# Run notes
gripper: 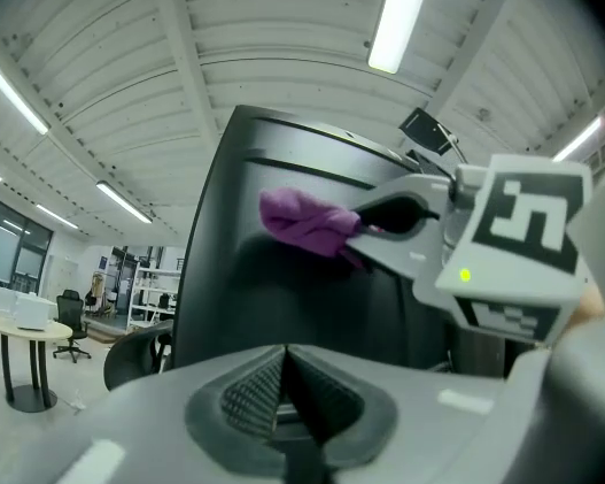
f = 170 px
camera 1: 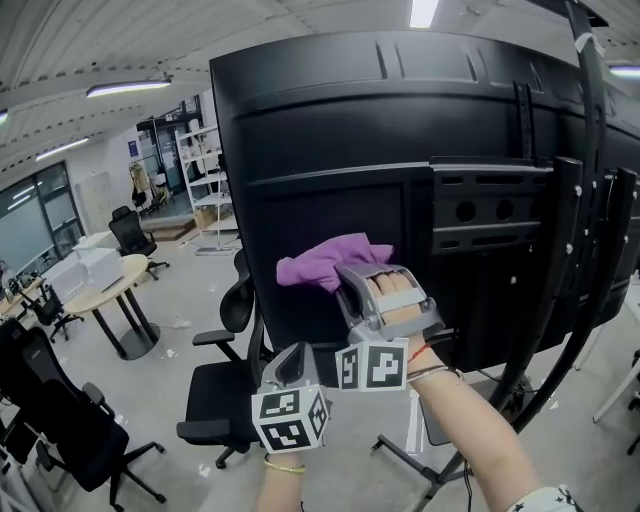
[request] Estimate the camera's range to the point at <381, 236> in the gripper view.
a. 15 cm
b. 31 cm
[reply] a
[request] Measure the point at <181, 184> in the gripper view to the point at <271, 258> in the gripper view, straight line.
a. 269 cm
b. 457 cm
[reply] a
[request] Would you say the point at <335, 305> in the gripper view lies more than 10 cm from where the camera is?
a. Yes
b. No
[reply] a
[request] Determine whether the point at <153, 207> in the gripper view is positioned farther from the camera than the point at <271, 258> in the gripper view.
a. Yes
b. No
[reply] a
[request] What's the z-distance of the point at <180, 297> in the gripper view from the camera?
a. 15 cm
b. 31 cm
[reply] a
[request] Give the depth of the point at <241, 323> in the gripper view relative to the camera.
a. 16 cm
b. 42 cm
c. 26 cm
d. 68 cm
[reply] a
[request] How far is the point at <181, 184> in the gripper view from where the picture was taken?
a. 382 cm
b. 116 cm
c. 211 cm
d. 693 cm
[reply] c
